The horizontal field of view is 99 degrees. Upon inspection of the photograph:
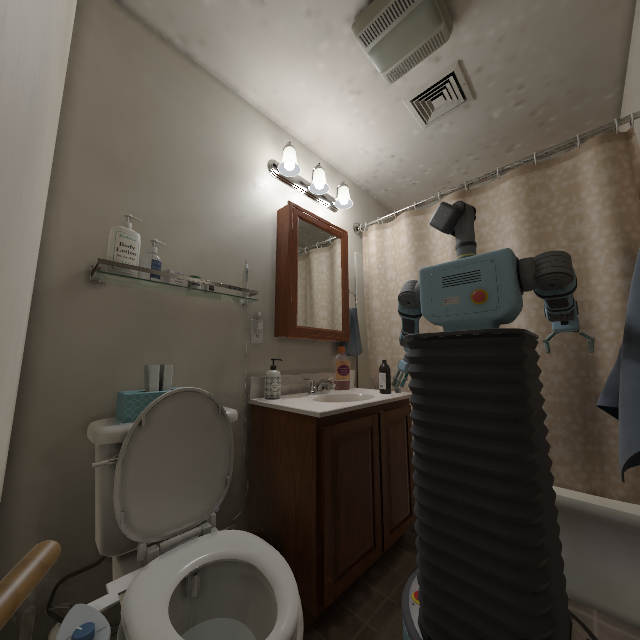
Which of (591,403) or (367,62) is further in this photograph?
(367,62)

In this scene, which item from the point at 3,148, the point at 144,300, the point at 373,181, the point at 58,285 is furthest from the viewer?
the point at 373,181

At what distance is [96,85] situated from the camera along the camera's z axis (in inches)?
40.04

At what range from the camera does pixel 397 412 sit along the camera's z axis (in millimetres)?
1420

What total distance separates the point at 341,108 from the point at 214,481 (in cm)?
192.8

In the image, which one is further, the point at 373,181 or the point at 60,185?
the point at 373,181

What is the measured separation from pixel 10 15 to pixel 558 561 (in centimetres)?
123.3

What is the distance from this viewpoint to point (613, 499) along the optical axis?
115.8 cm

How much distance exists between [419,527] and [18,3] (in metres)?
1.065

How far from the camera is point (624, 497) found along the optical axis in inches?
44.69

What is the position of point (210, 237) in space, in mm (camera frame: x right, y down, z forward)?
(-513, -387, 1280)

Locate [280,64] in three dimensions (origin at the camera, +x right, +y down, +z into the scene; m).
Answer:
(-0.192, -1.241, 1.327)

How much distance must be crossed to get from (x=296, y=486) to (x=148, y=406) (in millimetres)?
621

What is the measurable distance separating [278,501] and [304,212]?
144.4cm

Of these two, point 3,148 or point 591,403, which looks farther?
point 591,403

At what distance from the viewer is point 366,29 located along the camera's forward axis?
44.40 inches

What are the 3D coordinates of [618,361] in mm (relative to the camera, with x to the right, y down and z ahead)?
(1188, 165, 1087)

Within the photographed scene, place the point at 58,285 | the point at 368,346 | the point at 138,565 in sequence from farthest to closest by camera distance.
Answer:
the point at 368,346 → the point at 58,285 → the point at 138,565

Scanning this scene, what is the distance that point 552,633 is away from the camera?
23.47 inches

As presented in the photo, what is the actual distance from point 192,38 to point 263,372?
1.565m

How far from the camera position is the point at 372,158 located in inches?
76.70

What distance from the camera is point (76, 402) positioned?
890mm

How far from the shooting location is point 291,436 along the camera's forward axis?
3.637ft
